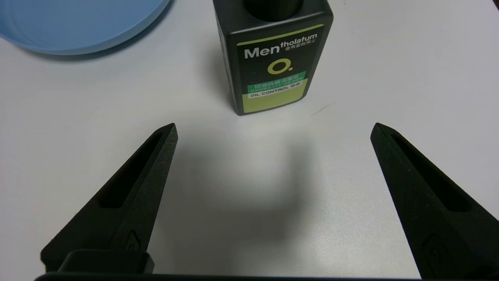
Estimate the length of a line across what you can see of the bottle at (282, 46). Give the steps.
Actual size ≈ 6.3 cm
Edges: (223, 58), (325, 39)
Size in pixels = √((325 - 223)² + (58 - 39)²) = 104 px
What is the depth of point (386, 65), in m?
0.240
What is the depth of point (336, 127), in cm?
22.0
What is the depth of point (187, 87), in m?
0.238
